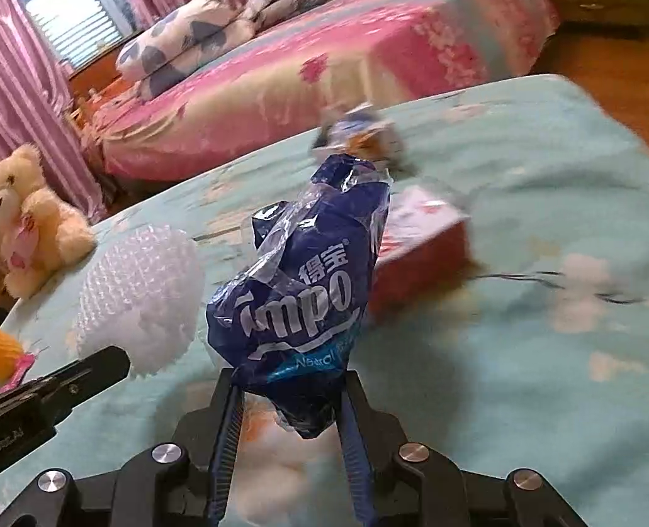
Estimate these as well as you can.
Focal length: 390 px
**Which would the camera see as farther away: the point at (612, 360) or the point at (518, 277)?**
The point at (518, 277)

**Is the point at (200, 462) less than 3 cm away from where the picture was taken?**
No

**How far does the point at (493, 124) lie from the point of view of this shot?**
About 25.8 cm

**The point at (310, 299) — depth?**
About 10.8 cm

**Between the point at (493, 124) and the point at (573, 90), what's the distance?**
About 9.0 cm

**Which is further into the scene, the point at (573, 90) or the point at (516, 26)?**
The point at (516, 26)

